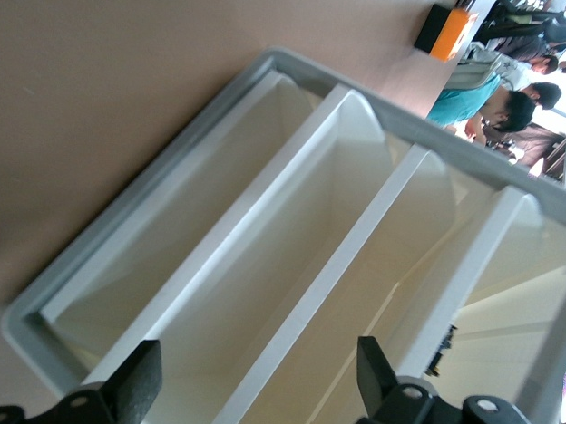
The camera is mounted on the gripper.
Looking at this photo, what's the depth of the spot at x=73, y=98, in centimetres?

Approx. 19cm

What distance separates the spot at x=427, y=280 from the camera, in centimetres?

Approx. 25cm

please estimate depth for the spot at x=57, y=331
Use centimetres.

Approx. 23cm

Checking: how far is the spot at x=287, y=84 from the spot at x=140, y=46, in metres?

Approx. 0.12m

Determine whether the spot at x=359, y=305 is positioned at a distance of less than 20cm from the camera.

No

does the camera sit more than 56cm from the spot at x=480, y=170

No

